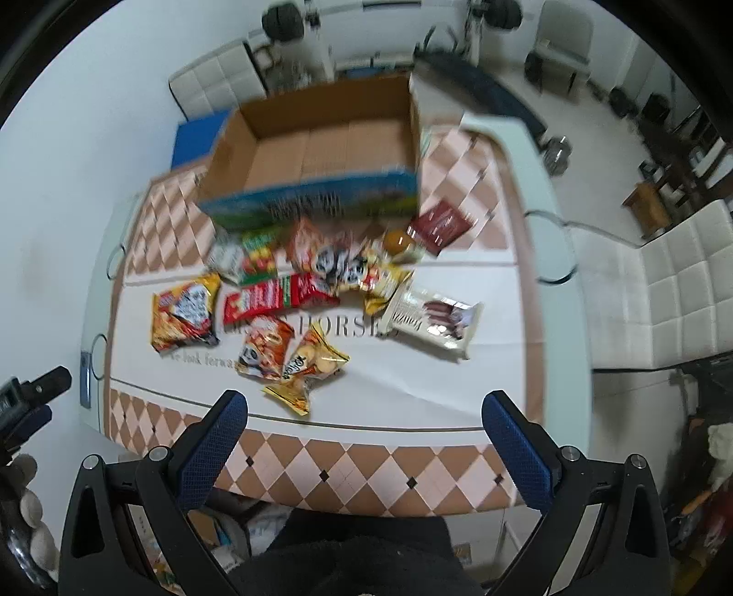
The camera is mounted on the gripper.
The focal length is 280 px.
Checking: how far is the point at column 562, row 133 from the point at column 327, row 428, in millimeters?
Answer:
1997 mm.
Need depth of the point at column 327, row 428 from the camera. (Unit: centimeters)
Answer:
37.0 cm.
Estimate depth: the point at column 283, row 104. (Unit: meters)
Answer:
0.423 m.
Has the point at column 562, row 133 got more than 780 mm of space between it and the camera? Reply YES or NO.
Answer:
YES.
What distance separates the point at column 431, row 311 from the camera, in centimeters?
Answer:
35.6 cm.
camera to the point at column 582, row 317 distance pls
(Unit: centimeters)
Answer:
34.4 cm.
